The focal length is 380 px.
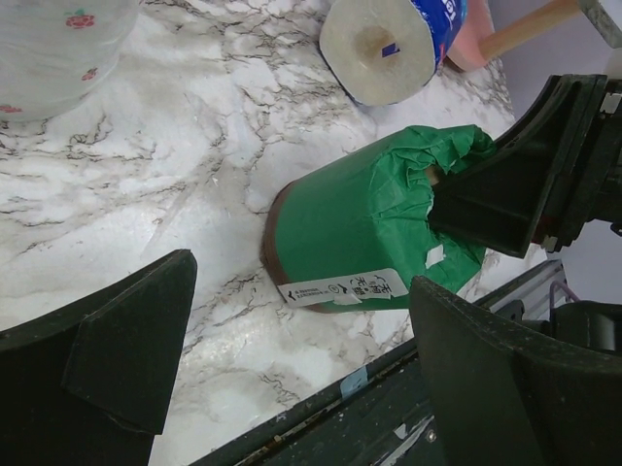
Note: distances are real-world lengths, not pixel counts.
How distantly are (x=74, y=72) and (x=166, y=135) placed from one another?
0.083m

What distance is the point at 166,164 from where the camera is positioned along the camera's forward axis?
24.8 cm

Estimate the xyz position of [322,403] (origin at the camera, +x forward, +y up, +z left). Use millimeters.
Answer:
(305, -133, -7)

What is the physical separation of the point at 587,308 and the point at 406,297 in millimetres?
308

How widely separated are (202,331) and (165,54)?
18.9 centimetres

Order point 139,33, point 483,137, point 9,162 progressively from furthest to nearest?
point 139,33 > point 483,137 > point 9,162

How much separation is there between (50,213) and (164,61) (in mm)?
127

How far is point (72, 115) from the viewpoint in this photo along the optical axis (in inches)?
8.50

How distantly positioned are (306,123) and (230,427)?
247 mm

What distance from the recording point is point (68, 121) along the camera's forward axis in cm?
21.4

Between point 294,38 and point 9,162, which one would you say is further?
point 294,38

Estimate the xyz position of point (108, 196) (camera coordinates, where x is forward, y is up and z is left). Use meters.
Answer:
(0.222, 0.024, 0.120)

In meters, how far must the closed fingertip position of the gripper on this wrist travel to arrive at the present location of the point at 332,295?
0.108

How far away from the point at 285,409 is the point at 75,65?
24.6 centimetres

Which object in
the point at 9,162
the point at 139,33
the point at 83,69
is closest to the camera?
the point at 83,69

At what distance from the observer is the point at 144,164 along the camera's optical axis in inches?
9.38

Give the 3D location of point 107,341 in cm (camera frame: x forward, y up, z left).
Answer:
(8.6, -2.4, 4.7)

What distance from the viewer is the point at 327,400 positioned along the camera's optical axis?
1.013 feet

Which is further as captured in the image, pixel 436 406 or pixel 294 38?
pixel 294 38

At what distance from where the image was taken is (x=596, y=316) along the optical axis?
39.5 centimetres

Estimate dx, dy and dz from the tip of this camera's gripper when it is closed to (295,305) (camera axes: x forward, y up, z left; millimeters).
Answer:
(139, -32, 7)

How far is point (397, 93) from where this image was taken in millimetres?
354

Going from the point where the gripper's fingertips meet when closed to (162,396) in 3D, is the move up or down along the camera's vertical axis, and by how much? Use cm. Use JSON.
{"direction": "down", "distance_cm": 3.1}

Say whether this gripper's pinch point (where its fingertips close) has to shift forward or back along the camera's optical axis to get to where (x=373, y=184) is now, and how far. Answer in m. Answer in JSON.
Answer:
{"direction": "forward", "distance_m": 0.055}

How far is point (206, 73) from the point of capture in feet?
0.912

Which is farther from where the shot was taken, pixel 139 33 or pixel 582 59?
pixel 582 59

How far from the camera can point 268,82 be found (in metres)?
0.316
